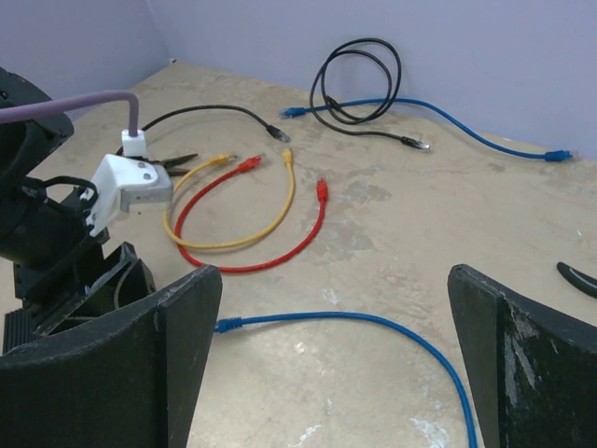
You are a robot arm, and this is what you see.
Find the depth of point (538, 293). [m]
0.379 m
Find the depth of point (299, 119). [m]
0.663 m
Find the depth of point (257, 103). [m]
0.718 m
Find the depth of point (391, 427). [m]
0.322 m
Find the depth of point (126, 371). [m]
0.085 m
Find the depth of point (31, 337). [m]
0.416 m
